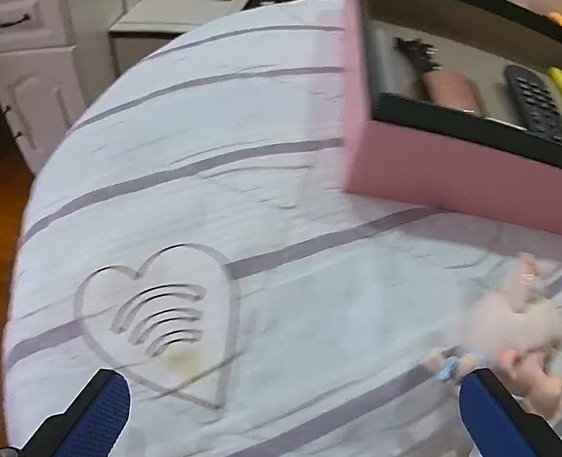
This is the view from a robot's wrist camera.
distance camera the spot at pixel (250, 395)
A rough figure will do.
13 centimeters
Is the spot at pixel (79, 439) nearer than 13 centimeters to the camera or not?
yes
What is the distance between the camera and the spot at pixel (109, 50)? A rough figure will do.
86 centimeters
